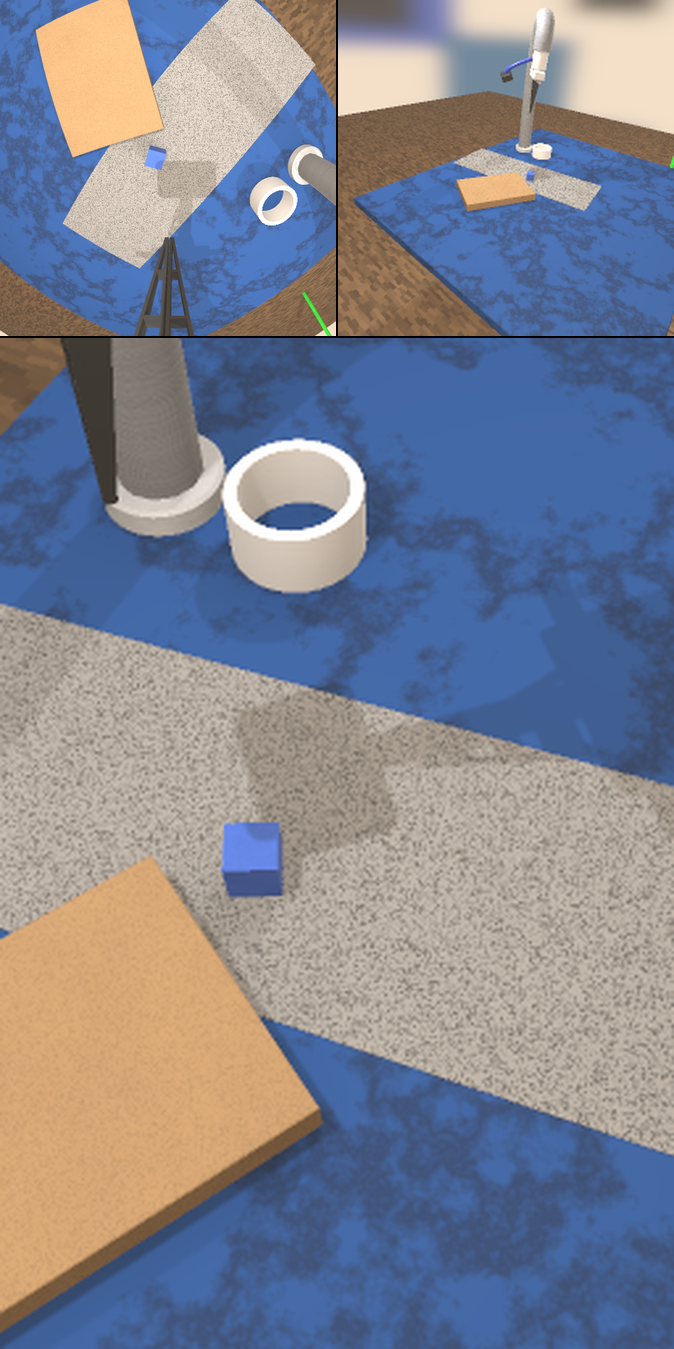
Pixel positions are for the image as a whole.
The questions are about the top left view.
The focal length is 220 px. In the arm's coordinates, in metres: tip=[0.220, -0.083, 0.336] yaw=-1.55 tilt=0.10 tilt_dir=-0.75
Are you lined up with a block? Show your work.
Block: at (155, 157)
Spot straight below the gripper: (165, 142)
Error right in the picture ≈ -0.018 m
Error up in the picture ≈ -0.019 m
Picture right, in the arm's axes = (cos(yaw), sin(yaw)) = (cos(-1.55), sin(-1.55)) = (0.021, -1.000)
Picture up, in the arm's axes = (-sin(yaw), cos(yaw)) = (1.000, 0.021)
Move = error right · picture right + error up · picture up = -0.018 · (0.021, -1.000) + (-0.019) · (1.000, 0.021) = (-0.019, 0.018) m
Goal = tip + move = (0.220, -0.083) + (-0.019, 0.018) = (0.201, -0.065) m
Length of the move = √((-0.019)² + 0.018²) = 0.026 m
Lined up (within 0.02 m)? 0.026 ≥ 0.02, so no
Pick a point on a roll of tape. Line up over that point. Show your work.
Roll of tape: at (280, 208)
Spot straight below the gripper: (165, 142)
Error right in the picture ≈ 0.250 m
Error up in the picture ≈ -0.156 m
Picture right, in the arm's axes = (cos(yaw), sin(yaw)) = (cos(-1.55), sin(-1.55)) = (0.021, -1.000)
Picture up, in the arm's axes = (-sin(yaw), cos(yaw)) = (1.000, 0.021)
Move = error right · picture right + error up · picture up = 0.250 · (0.021, -1.000) + (-0.156) · (1.000, 0.021) = (-0.151, -0.253) m
Goal = tip + move = (0.220, -0.083) + (-0.151, -0.253) = (0.069, -0.336) m
Length of the move = √((-0.151)² + (-0.253)²) = 0.295 m
Lined up already (within 0.02 m)? 0.295 ≥ 0.02, so no
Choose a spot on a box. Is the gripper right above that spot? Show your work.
Box: at (98, 76)
Spot straight below the gripper: (165, 142)
Error right in the picture ≈ -0.109 m
Error up in the picture ≈ 0.129 m
Picture right, in the arm's axes = (cos(yaw), sin(yaw)) = (cos(-1.55), sin(-1.55)) = (0.021, -1.000)
Picture up, in the arm's axes = (-sin(yaw), cos(yaw)) = (1.000, 0.021)
Move = error right · picture right + error up · picture up = -0.109 · (0.021, -1.000) + 0.129 · (1.000, 0.021) = (0.127, 0.112) m
Goal = tip + move = (0.220, -0.083) + (0.127, 0.112) = (0.347, 0.029) m
Length of the move = √(0.127² + 0.112²) = 0.169 m
Lined up (within 0.02 m)? 0.169 ≥ 0.02, so no
